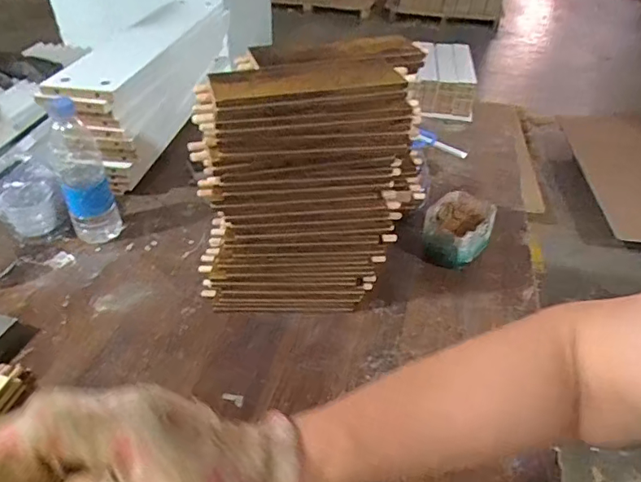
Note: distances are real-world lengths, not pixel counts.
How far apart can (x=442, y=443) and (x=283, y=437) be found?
91mm

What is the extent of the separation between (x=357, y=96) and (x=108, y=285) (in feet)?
1.389

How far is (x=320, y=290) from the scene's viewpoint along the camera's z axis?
2.015ft

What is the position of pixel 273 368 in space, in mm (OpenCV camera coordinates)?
(-53, 145, 569)

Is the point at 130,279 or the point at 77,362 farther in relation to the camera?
the point at 130,279

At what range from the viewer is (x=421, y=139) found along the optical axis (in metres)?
0.889

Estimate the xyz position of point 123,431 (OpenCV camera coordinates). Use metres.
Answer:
(-0.086, 0.083, 0.218)

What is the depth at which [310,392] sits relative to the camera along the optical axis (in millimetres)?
541

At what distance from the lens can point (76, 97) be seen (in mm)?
721

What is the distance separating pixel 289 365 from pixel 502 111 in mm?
2139

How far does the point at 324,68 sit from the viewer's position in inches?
18.47

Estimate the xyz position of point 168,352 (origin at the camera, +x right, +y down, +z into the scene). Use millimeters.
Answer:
(-180, 131, 593)

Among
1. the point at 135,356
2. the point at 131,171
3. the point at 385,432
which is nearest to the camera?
the point at 385,432

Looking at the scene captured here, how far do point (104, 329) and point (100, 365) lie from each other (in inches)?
1.94

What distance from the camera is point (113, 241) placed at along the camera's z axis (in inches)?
28.58

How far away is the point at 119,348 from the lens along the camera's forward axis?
59.1cm

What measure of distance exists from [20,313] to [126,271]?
5.22 inches

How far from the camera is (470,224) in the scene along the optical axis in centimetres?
70.2

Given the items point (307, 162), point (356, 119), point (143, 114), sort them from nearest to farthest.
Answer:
point (356, 119)
point (307, 162)
point (143, 114)

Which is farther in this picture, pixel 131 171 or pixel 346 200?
pixel 131 171

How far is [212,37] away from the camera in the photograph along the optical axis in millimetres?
1120

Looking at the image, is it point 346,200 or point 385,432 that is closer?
point 385,432

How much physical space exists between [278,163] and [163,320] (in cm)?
27.2
